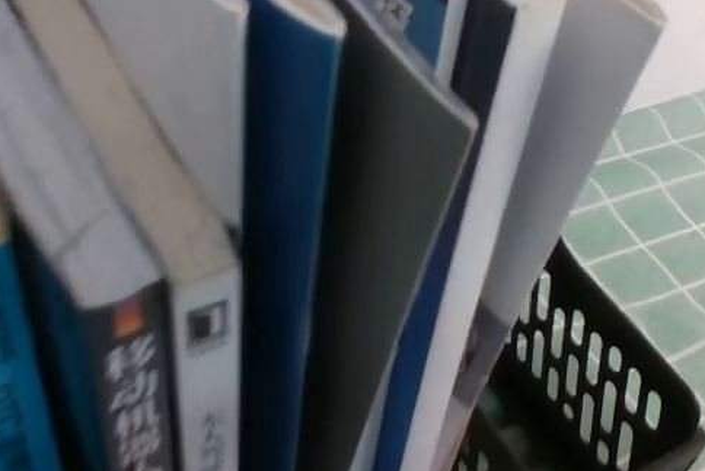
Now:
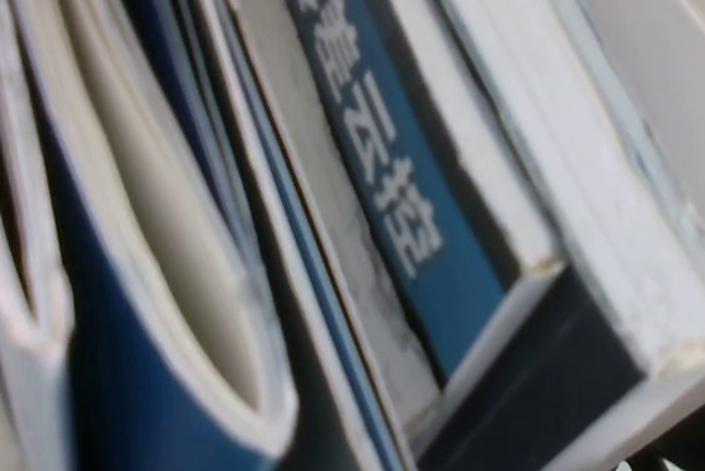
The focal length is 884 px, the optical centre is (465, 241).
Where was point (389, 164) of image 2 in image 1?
out of view
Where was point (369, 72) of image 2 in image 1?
out of view
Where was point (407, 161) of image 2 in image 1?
out of view
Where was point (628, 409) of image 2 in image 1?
[518, 57]
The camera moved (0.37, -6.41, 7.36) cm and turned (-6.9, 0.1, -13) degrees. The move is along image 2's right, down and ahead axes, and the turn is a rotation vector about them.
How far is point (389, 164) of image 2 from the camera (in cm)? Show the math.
In image 1: out of view, so can't triangulate
Estimated depth: about 9.3 cm
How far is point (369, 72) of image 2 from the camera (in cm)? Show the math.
In image 1: out of view, so can't triangulate
Estimated depth: about 9.4 cm
